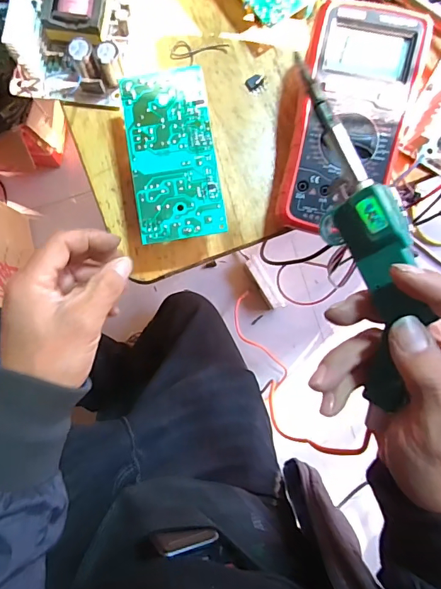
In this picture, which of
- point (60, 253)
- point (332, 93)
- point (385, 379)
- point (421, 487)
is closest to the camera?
point (421, 487)

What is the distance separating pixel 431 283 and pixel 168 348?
50.2cm

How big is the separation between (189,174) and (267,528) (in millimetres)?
353

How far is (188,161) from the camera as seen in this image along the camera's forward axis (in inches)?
13.89

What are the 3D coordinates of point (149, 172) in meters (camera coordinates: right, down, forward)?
(-0.060, -0.103, 0.350)

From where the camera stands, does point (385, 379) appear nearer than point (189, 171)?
Yes

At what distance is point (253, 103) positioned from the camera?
40.2 centimetres

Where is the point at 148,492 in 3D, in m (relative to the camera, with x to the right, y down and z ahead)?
(-0.075, 0.200, 0.434)

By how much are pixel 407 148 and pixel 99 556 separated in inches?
18.82

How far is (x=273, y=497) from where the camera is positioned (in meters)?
0.533

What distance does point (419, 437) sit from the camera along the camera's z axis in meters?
0.237

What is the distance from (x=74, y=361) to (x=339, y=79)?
29.9 centimetres

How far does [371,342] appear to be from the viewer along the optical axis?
27.1 cm

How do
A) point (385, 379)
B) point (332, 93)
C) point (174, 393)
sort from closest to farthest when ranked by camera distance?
point (385, 379)
point (332, 93)
point (174, 393)

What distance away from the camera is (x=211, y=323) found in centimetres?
69.2

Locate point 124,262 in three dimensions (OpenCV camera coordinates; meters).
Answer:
(-0.075, -0.025, 0.322)

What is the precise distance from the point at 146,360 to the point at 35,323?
1.441 ft

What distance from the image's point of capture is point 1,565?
0.825 ft

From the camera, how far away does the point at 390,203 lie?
247 millimetres

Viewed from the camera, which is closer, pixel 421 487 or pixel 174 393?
pixel 421 487

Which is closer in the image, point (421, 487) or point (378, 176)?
point (421, 487)

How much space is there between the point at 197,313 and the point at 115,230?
322mm

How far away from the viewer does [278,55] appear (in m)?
0.405
